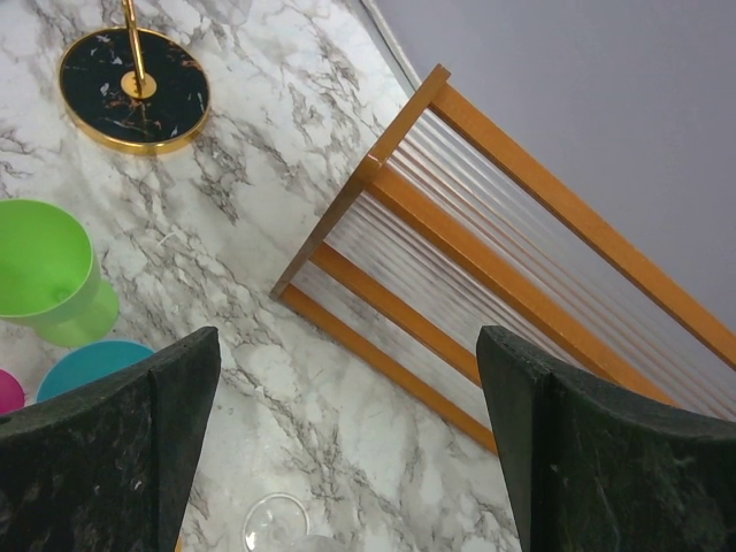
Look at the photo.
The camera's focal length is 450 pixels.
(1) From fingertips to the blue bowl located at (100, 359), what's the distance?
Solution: 0.232 m
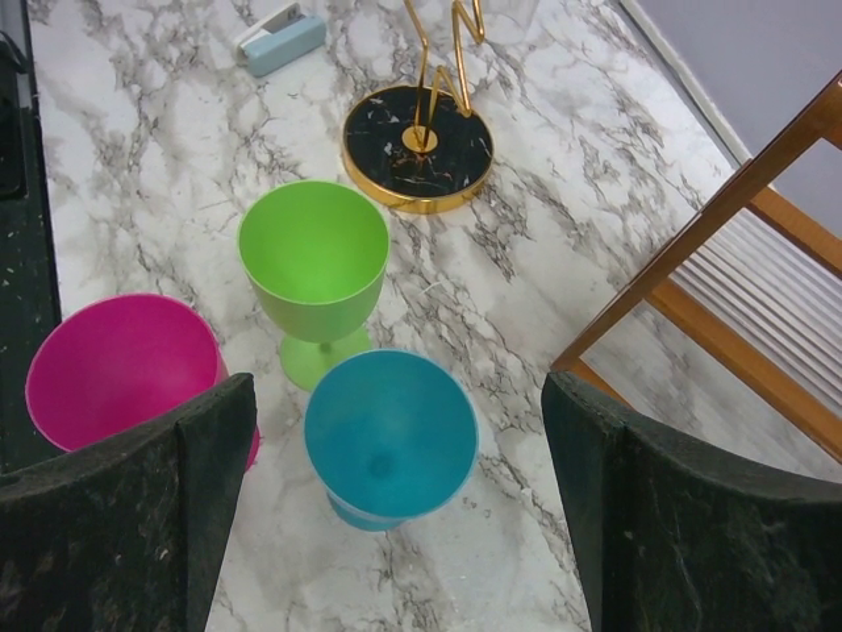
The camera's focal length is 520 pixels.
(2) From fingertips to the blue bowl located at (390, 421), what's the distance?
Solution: 0.175 m
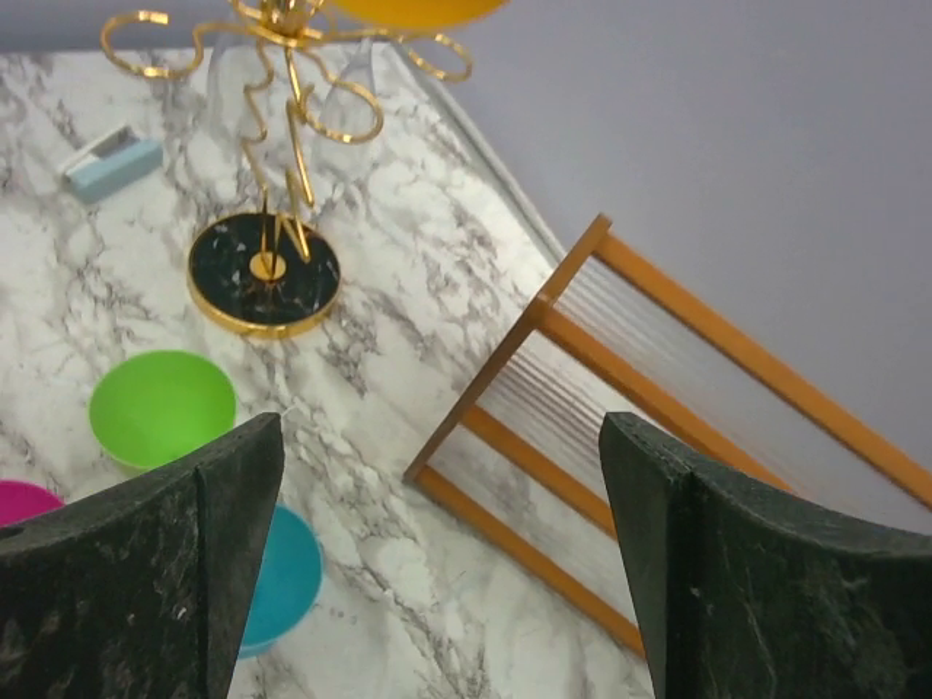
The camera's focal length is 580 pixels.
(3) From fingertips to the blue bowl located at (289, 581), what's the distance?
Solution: 0.256 m
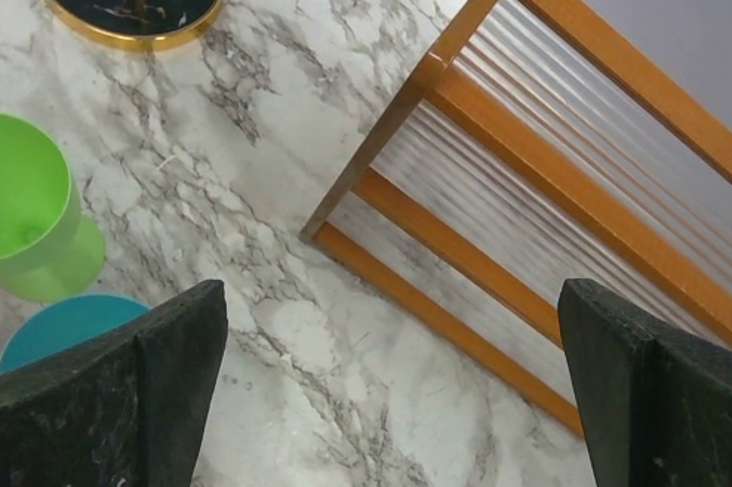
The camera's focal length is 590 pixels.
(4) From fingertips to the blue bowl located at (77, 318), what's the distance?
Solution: 0.227 m
